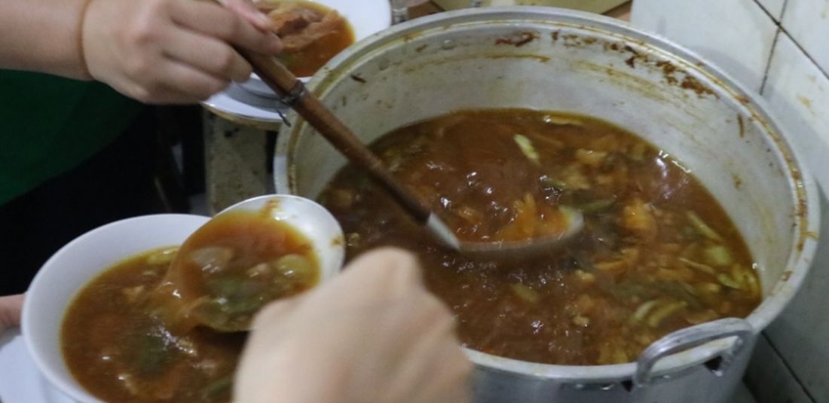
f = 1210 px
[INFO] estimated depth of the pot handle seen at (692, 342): 72.8 centimeters
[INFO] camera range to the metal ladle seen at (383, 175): 86.3 centimeters
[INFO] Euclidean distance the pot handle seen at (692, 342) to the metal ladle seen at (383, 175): 25.4 centimeters
